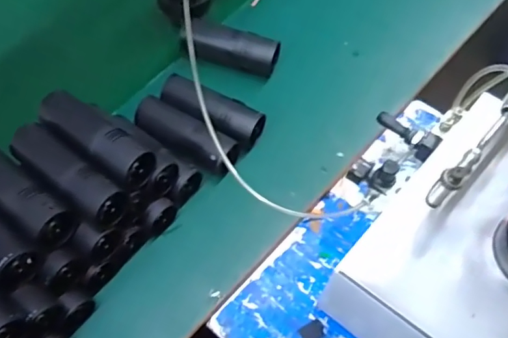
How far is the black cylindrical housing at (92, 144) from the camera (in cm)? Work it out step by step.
Edge pixels: (46, 96), (148, 178)
Real size ~ 16.4 cm
Size in pixels = sqrt((148 - 46)**2 + (178 - 96)**2) = 131 px
Focal length ~ 450 px
Depth = focal length * real size / size in pixels = 450 * 16.4 / 131 = 56.3 cm
